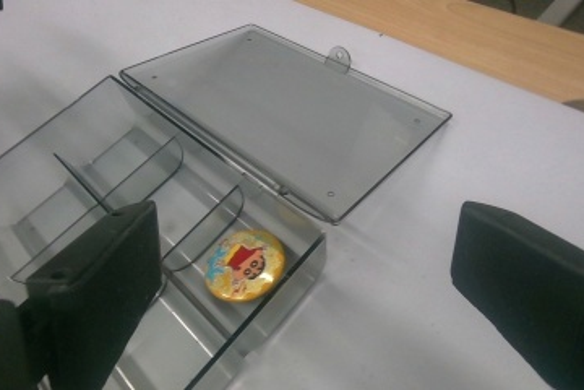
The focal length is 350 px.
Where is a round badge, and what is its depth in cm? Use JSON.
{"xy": [247, 262], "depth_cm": 18.4}
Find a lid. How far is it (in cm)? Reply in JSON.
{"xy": [309, 124], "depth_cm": 24.3}
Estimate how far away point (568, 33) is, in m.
0.27
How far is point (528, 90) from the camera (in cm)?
25.2
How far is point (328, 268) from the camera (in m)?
0.19
